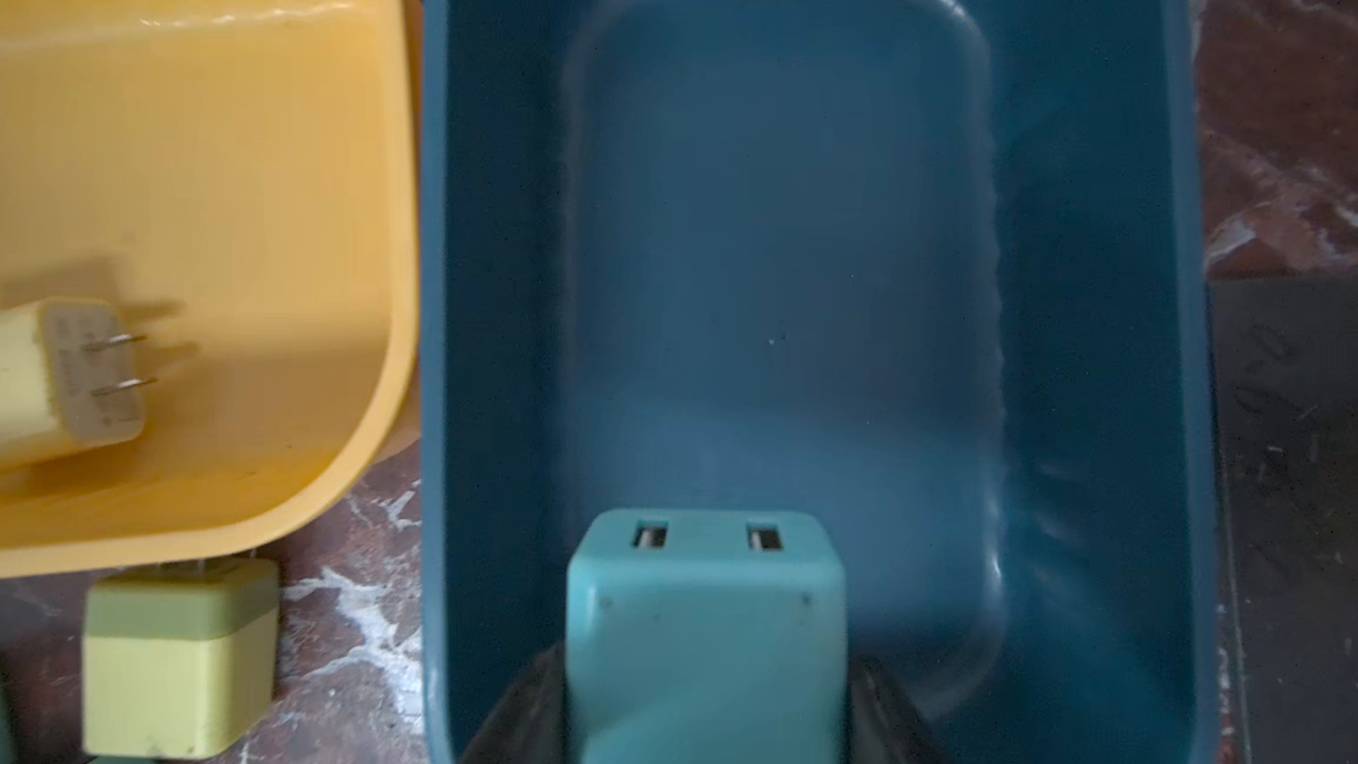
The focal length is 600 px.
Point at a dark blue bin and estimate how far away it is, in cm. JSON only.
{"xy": [1097, 260], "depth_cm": 14.8}
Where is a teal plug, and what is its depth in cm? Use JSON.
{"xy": [702, 668], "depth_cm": 8.2}
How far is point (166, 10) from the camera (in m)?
0.193
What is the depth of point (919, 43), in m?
0.190
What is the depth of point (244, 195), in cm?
19.4
